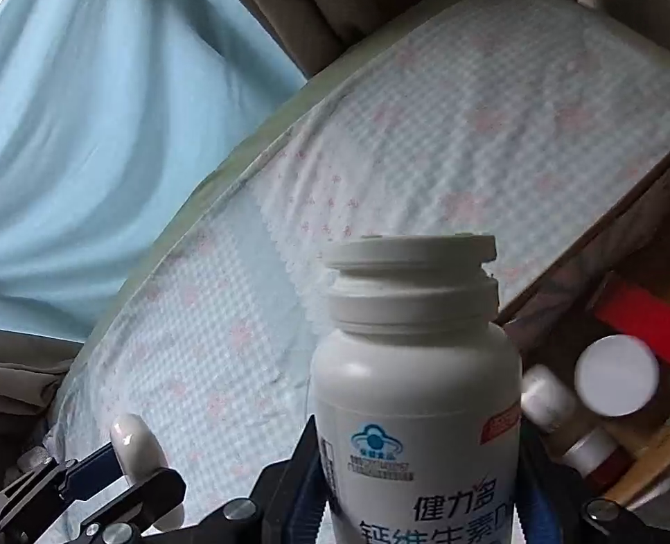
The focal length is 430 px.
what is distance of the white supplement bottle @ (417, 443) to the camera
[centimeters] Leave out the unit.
6.9
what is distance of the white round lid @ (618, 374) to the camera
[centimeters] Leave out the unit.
27.7
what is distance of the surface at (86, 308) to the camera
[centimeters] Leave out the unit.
117.0
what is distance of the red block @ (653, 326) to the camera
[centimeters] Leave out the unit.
27.3
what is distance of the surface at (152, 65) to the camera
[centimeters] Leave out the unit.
79.0
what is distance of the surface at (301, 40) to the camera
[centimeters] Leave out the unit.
71.3
